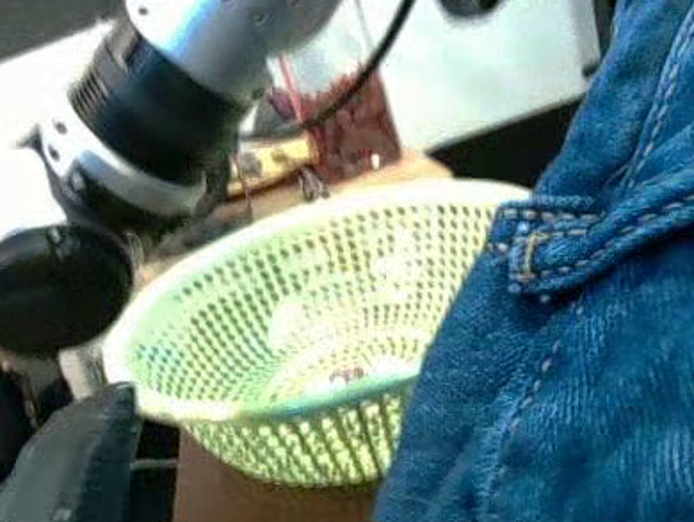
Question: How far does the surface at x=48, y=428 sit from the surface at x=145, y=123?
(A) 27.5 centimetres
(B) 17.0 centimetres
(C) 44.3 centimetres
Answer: (B)

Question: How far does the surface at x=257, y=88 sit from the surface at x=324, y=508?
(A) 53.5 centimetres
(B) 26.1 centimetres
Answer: (B)

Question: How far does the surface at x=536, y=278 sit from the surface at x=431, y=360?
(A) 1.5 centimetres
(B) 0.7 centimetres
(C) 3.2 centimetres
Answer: (C)

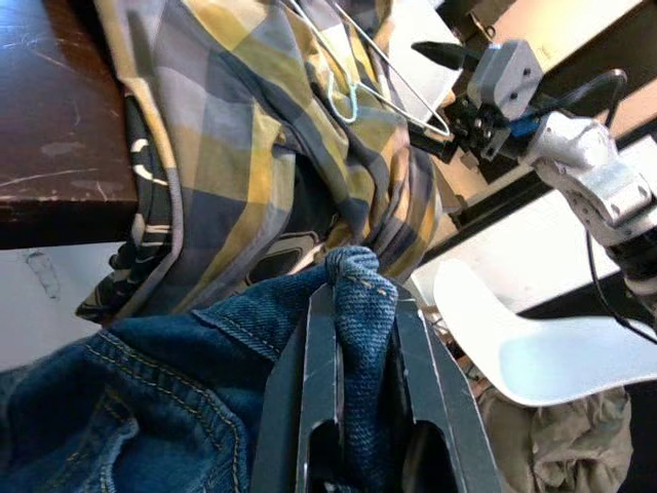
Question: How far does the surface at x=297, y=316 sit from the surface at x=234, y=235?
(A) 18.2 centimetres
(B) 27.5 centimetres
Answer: (A)

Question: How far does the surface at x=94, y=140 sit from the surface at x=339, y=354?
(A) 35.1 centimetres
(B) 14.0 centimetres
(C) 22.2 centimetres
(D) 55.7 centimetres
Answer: (C)

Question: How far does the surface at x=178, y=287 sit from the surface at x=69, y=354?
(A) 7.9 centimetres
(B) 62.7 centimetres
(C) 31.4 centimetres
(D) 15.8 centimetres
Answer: (D)

